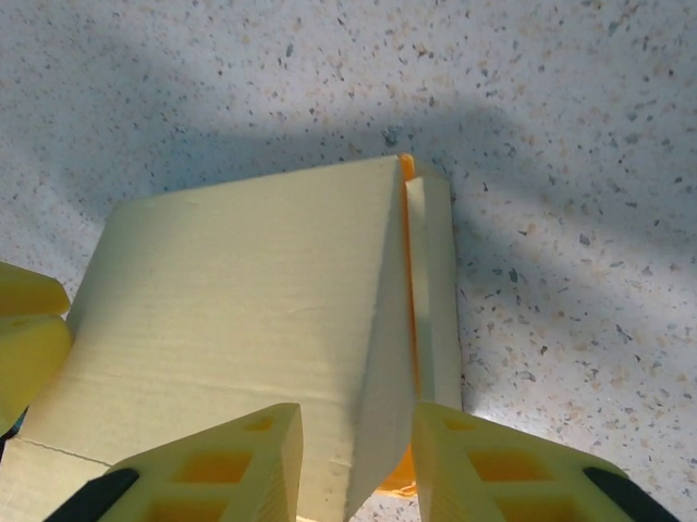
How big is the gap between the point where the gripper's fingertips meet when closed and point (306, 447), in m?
0.023

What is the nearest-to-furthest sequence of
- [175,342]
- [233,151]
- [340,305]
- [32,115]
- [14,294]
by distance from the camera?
[340,305] < [175,342] < [14,294] < [233,151] < [32,115]

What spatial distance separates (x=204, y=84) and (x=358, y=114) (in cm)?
8.9

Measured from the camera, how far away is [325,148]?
18.7 centimetres

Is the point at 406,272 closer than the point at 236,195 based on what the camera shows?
Yes

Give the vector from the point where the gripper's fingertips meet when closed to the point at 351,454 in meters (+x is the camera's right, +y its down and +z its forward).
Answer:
(-0.001, 0.011, 0.009)

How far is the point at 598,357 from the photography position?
14.8cm

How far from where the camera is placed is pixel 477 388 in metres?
0.169

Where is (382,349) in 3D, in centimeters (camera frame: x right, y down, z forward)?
(0.9, 2.3, 11.7)

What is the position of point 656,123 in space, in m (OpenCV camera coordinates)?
(0.097, -0.045, 0.133)

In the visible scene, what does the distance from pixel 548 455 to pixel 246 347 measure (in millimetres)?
88

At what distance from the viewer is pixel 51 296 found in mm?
184

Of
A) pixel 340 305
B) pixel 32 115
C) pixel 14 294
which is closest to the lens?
pixel 340 305

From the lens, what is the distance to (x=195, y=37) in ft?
0.696

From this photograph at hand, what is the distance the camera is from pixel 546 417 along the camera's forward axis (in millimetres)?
159

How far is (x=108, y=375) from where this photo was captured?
149mm

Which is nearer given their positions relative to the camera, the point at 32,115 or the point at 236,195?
the point at 236,195

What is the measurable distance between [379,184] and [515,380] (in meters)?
0.093

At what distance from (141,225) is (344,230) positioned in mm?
97

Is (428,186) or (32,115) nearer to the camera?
(428,186)

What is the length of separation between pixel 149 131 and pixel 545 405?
23.6 centimetres

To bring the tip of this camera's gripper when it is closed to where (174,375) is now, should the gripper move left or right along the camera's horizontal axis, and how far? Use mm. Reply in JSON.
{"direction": "left", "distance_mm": 58}

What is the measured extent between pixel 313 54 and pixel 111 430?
0.541 ft

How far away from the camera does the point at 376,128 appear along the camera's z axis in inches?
6.90

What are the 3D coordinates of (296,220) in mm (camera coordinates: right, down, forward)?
(-17, -15, 140)

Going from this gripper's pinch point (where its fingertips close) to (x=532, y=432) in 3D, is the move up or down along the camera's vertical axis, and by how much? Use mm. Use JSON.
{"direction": "down", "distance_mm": 29}

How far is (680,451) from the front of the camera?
0.141 metres
